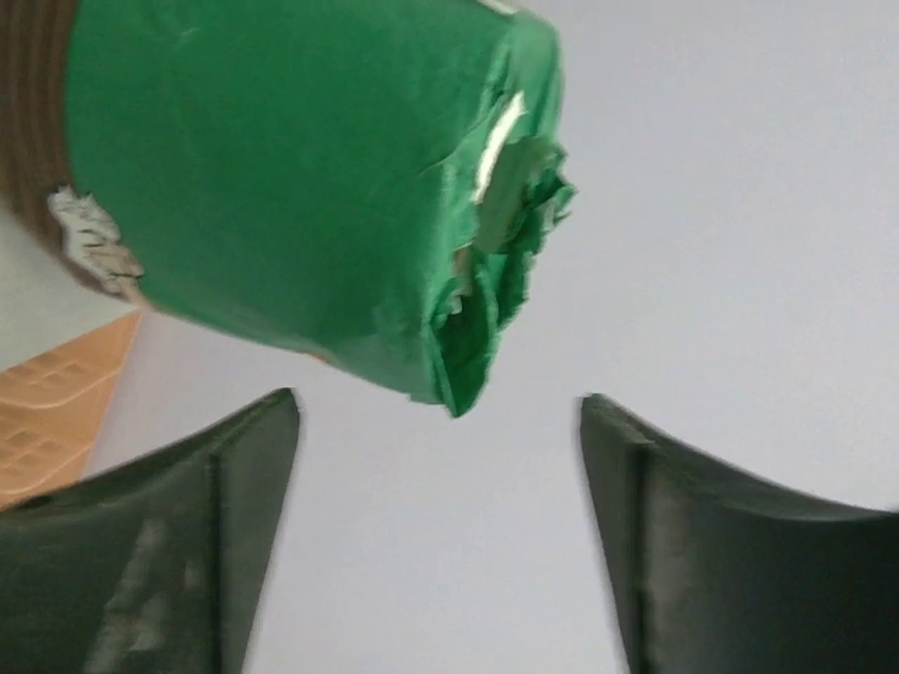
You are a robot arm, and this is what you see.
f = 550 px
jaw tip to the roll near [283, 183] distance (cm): 6.8
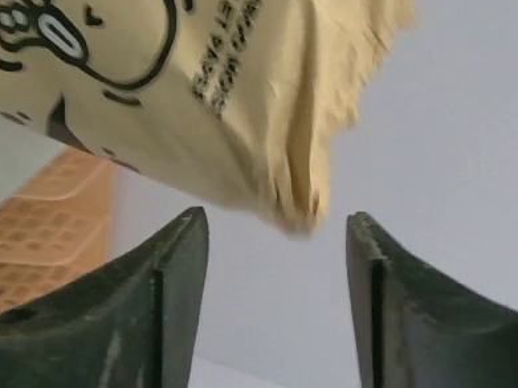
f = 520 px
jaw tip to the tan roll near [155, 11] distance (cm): 6.4
